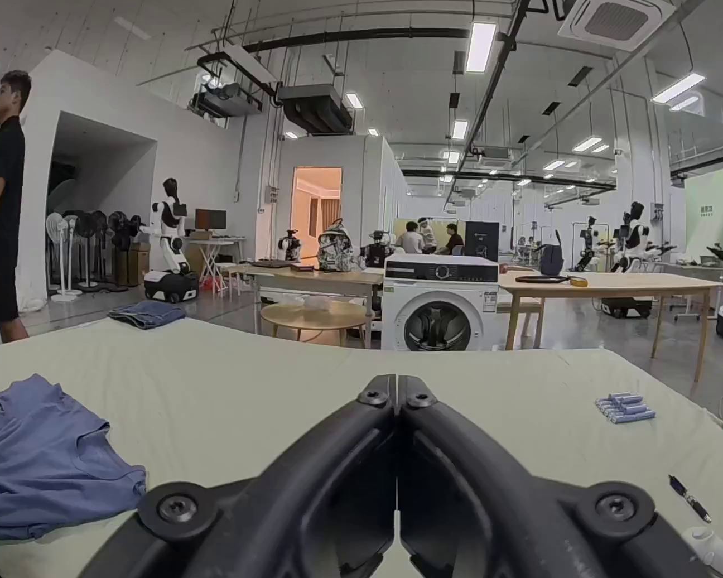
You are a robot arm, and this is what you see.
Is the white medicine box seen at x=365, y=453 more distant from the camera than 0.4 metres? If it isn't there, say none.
none

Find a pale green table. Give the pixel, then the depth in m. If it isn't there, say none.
x=265, y=366, 0.95 metres

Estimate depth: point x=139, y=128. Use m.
3.83

